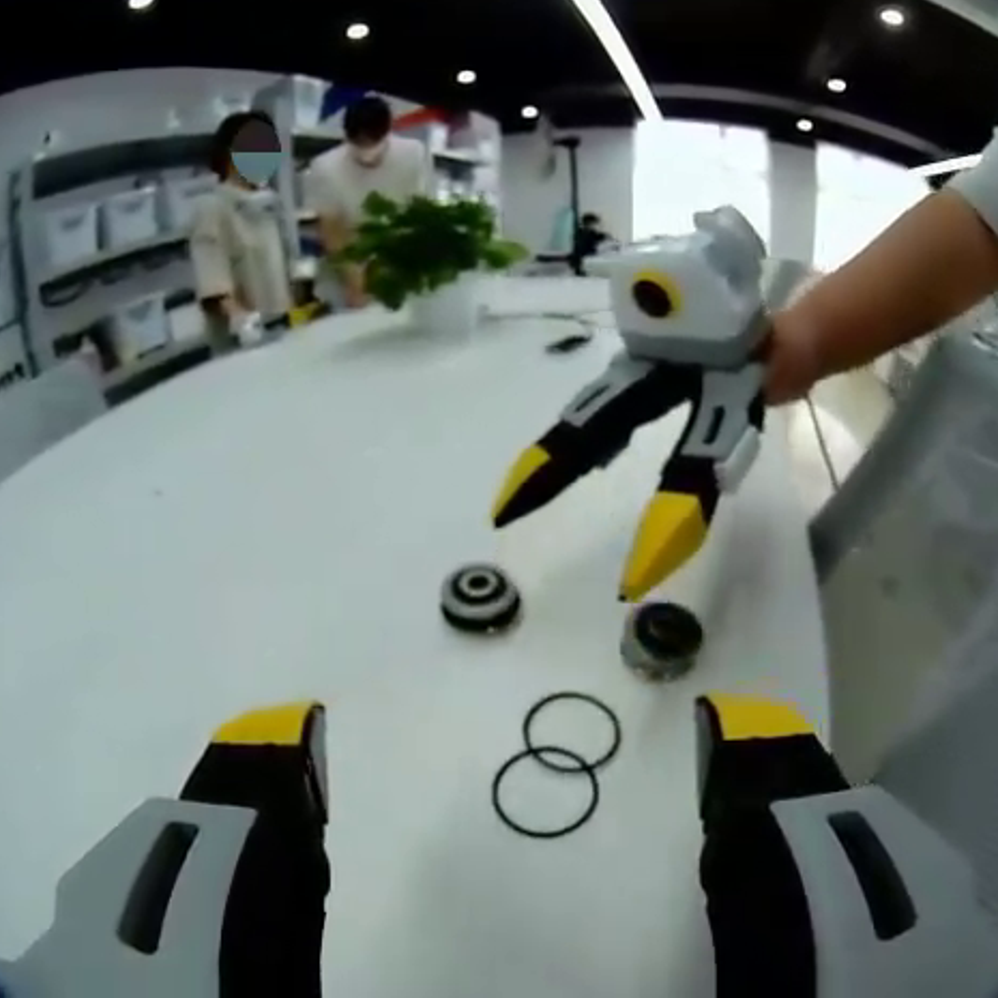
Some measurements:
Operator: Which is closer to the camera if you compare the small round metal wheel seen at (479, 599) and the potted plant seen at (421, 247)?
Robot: The small round metal wheel
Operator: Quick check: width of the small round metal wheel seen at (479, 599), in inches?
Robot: Around 1.6 inches
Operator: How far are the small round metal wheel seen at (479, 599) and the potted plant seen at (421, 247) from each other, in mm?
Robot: Around 722 millimetres
